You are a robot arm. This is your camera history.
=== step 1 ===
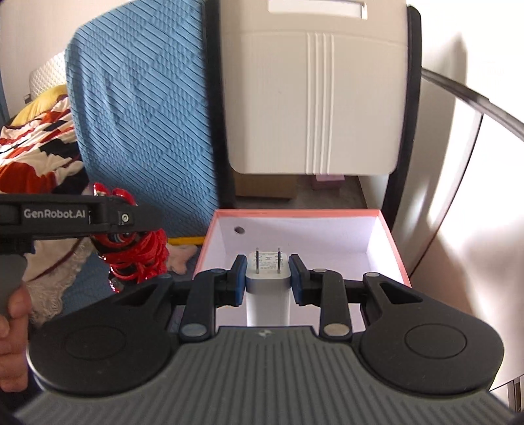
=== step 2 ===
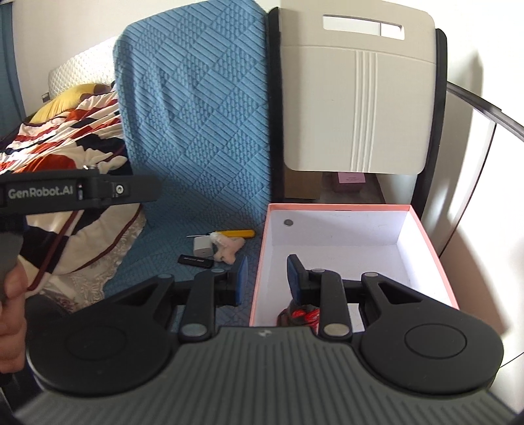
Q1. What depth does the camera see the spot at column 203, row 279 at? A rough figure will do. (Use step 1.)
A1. 8 cm

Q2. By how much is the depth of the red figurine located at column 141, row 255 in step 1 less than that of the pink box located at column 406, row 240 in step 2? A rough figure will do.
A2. 29 cm

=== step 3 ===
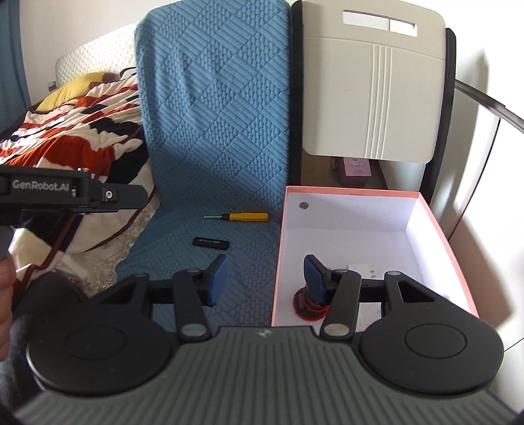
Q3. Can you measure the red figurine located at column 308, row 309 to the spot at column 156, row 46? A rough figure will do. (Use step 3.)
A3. 59 cm

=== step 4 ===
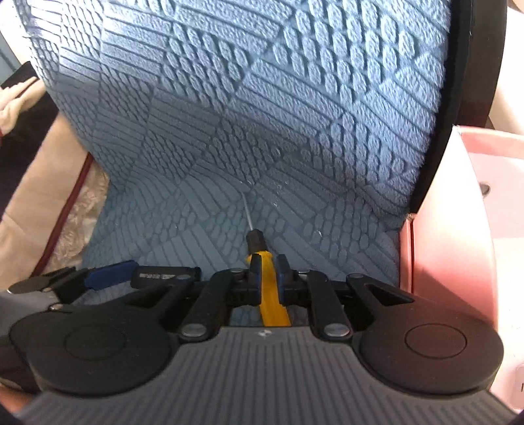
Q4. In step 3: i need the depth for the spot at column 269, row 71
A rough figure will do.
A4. 40 cm

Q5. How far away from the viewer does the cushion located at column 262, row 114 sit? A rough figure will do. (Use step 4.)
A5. 16 cm

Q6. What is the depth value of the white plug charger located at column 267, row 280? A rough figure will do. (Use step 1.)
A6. 10 cm

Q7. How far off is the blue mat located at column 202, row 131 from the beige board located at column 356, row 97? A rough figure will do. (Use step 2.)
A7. 30 cm

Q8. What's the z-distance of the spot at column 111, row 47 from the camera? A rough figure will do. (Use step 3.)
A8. 120 cm

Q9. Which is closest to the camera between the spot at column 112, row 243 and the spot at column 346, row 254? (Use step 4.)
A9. The spot at column 346, row 254

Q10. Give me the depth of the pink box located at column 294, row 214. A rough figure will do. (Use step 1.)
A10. 42 cm

